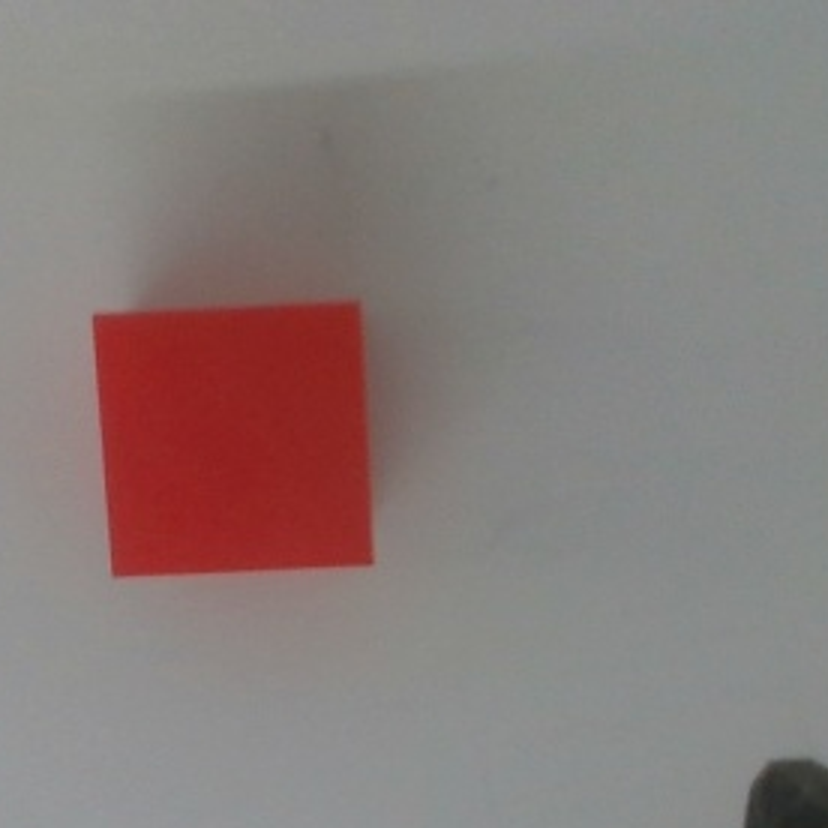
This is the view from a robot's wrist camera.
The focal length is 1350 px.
What's the grasp width for the red cube @ (235, 439)? (Unit: centimetres) Digits only.
4.8

From the camera, how far is the red cube @ (235, 439)? (Unit: centimetres) Digits only.
24.5

